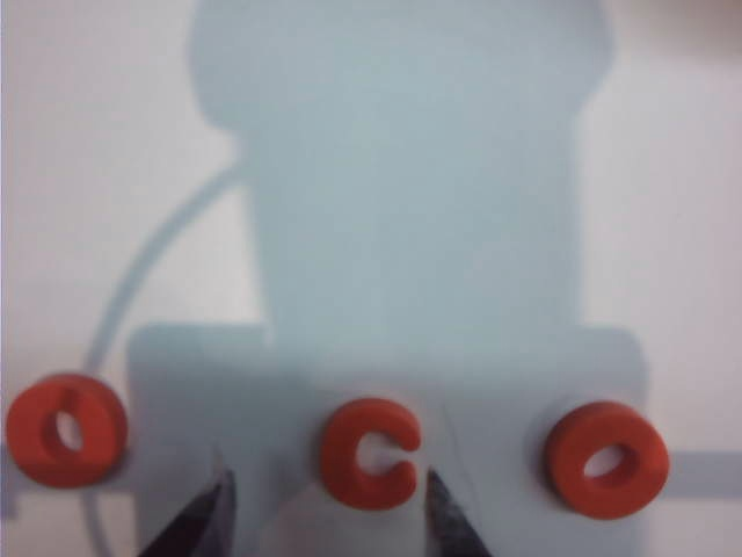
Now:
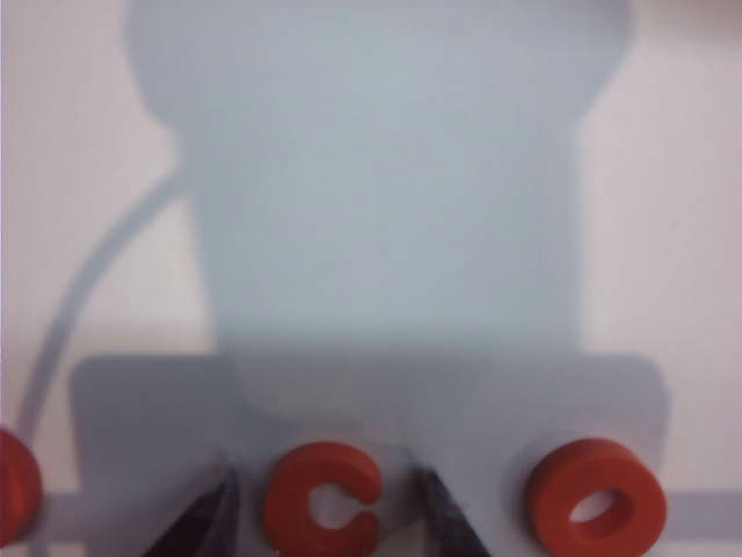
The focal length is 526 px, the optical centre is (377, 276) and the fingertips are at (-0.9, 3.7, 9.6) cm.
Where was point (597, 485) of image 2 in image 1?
[607, 441]
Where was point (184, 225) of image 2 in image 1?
[240, 208]
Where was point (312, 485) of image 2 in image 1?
[360, 435]
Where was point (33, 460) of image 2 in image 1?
[118, 403]
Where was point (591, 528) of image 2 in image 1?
[604, 479]
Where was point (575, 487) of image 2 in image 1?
[588, 444]
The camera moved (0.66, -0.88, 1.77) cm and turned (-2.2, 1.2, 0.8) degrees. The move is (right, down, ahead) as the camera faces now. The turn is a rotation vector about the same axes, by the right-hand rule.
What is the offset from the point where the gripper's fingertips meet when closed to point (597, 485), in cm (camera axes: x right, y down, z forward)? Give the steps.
Match in image 1: (607, 441)
Lens distortion: small
Without the rotation = (607, 441) rotated by (2.2, -1.2, -0.8) degrees = (594, 415)
Disparity in y = 415 - 485 = -70 px
Pixels from centre = 415 - 276 = 139 px
Depth = (focal length · move down - pixels from centre · move ahead) / disparity = (526 · (-0.88) - 139 · 1.77) / (-70) = (-462.88 - 246.03) / (-70) = -708.91 / (-70) = 10.1 cm
Right of the camera = (x - centre x) · depth / focal length = (597 - 377) · 10.1 / 526 = 4.2 cm
Down from the camera = (y - centre y) · depth / focal length = (485 - 276) · 10.1 / 526 = 4.0 cm
From the fingertips = (right, down, depth) - fingertips = (4.2, 4.0, 10.1) - (-0.9, 3.7, 9.6) = (5.1, 0.3, 0.5) cm
Would the fingertips close on that exact spot? no
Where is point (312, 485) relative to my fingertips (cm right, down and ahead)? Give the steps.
Match in image 1: (360, 435)
Lens distortion: small
Without the rotation = (360, 435) rotated by (2.2, -1.2, -0.8) degrees = (351, 414)
Disparity in y = 414 - 485 = -71 px
Pixels from centre = 414 - 276 = 138 px
Depth = (focal length · move down - pixels from centre · move ahead) / disparity = (526 · (-0.88) - 138 · 1.77) / (-71) = (-462.88 - 244.26) / (-71) = -707.14 / (-71) = 10.0 cm
Right of the camera = (x - centre x) · depth / focal length = (312 - 377) · 10.0 / 526 = -1.2 cm
Down from the camera = (y - centre y) · depth / focal length = (485 - 276) · 10.0 / 526 = 4.0 cm
From the fingertips = (right, down, depth) - fingertips = (-1.2, 4.0, 10.0) - (-0.9, 3.7, 9.6) = (-0.3, 0.3, 0.4) cm
Would the fingertips close on that exact spot? yes
